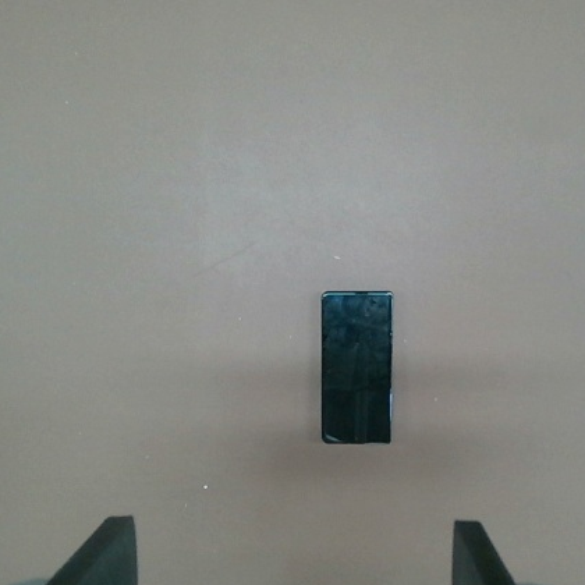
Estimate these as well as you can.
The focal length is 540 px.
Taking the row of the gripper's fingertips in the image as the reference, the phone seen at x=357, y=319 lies above it.
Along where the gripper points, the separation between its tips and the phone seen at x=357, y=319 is 15.1 inches.
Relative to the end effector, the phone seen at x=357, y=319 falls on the right.
